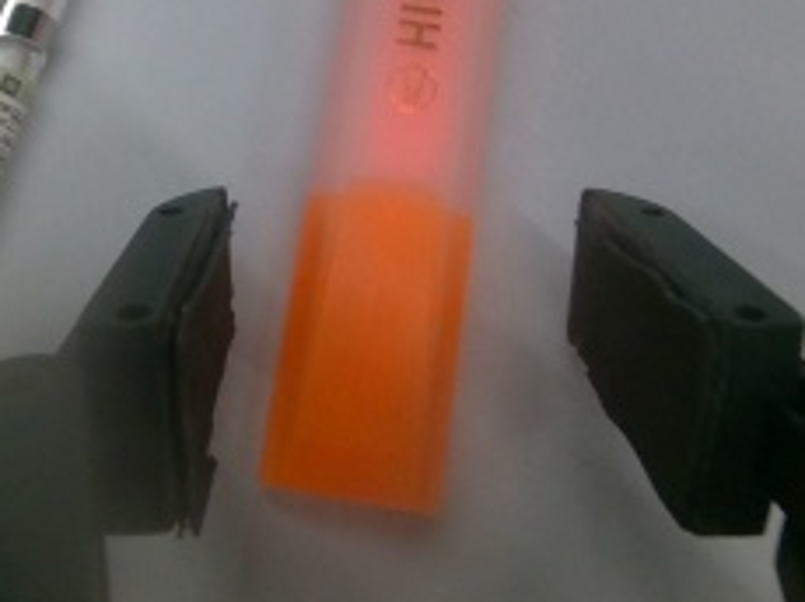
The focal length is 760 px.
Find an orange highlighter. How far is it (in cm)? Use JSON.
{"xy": [365, 383], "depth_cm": 9.8}
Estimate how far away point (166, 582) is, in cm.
10.4
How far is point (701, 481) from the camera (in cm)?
7.1
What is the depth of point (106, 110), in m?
0.124
